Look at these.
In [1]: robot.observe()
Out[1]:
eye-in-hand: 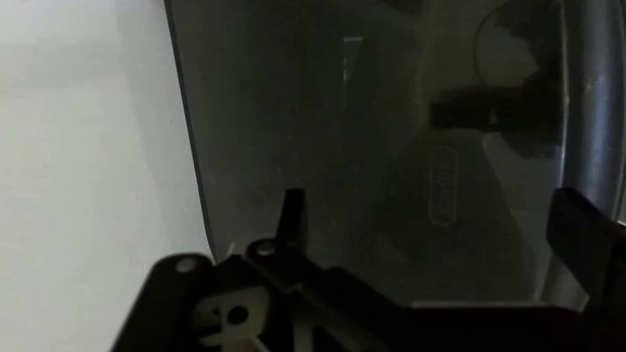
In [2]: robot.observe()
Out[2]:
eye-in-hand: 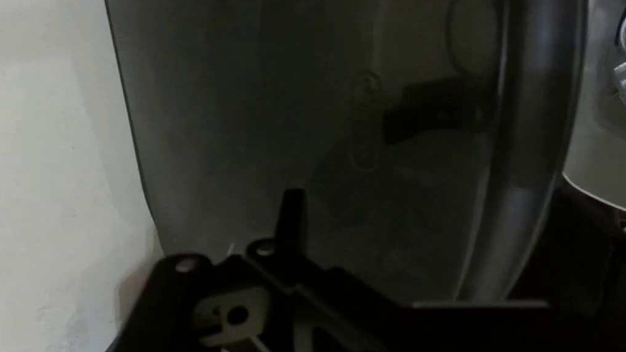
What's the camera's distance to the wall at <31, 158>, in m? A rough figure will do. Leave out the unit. 0.41
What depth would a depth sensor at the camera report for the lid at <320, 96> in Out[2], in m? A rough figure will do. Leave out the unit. 0.19
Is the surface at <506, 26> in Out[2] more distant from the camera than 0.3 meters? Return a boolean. False
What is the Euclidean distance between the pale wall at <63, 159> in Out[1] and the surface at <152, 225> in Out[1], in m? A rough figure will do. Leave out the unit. 0.12
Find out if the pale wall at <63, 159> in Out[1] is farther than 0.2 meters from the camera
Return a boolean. True
